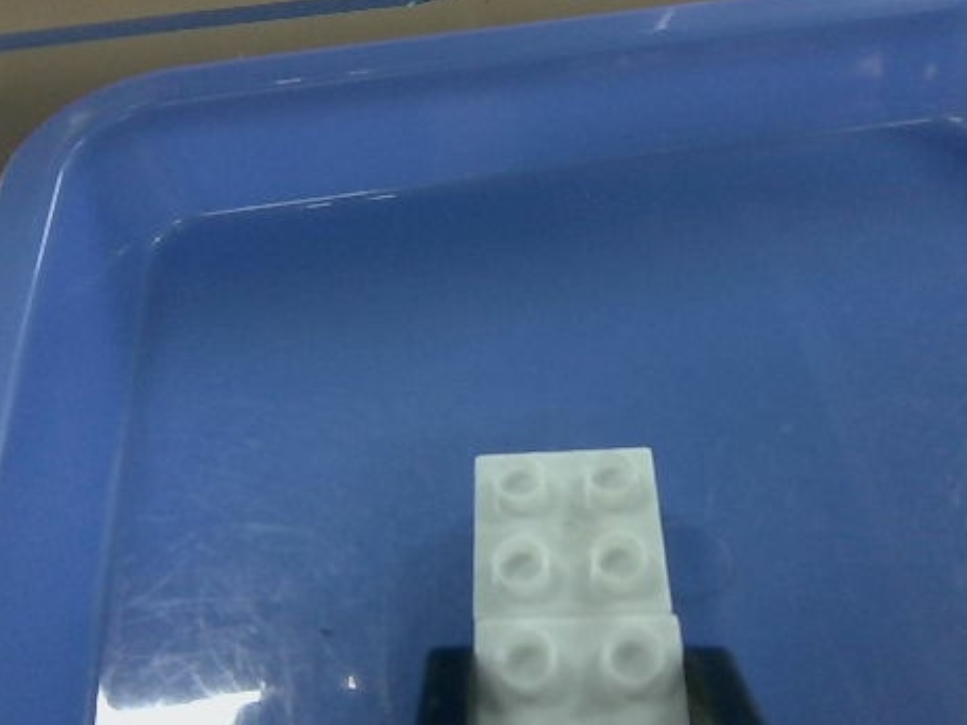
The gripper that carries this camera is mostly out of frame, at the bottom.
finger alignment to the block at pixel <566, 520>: left: 0.1 inches, then up: 1.1 inches
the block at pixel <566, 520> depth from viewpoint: 6.7 inches
